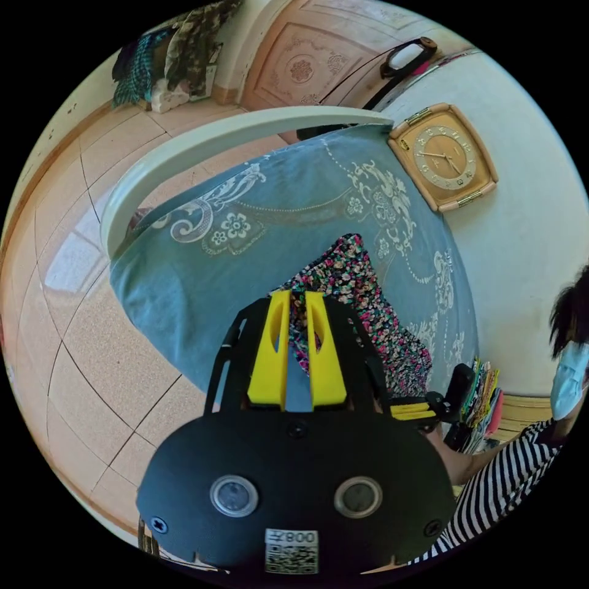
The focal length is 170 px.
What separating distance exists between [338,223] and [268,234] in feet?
0.62

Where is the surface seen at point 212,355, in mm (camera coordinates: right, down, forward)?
(-144, 93, 260)

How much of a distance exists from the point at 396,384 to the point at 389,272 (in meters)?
0.34

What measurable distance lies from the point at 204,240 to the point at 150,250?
96mm

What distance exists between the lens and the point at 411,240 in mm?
548

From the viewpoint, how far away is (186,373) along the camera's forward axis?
244mm

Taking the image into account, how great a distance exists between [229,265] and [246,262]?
33mm

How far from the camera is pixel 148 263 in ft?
0.68

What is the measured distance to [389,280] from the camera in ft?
1.54

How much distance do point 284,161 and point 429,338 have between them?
795 millimetres

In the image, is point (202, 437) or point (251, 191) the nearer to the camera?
point (202, 437)

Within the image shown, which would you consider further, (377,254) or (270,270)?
(377,254)

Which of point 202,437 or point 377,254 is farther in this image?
point 377,254

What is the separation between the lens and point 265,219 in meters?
0.31

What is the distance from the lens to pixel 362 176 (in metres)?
0.46

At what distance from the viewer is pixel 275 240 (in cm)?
32.1

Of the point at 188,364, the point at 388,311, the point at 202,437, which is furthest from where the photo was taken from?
the point at 388,311

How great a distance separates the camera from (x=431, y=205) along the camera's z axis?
65.4 cm

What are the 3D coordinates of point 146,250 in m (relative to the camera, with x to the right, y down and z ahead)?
(-0.243, -0.080, 0.204)

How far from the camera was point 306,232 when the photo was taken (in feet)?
1.16

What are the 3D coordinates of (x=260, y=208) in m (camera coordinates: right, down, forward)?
(-0.075, -0.180, 0.309)

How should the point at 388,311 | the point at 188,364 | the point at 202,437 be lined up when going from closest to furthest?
the point at 202,437
the point at 188,364
the point at 388,311

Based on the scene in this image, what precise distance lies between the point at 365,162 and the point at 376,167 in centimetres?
6.6
